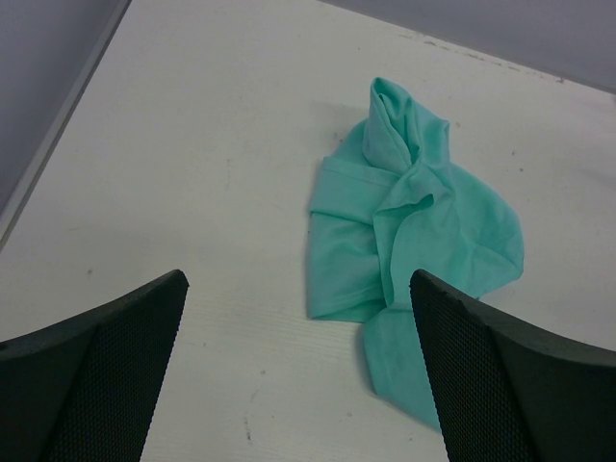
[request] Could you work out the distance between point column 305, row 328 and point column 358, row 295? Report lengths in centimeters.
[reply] Somewhere around 6.4cm.
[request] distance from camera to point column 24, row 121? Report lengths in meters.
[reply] Its depth is about 0.402m.
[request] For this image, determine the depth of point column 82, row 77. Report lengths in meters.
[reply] I'd estimate 0.442m.
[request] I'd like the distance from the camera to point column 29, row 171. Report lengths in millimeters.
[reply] 393mm from the camera.
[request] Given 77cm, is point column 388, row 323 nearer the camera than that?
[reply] yes
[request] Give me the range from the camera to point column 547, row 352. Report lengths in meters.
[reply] Estimated at 0.067m.
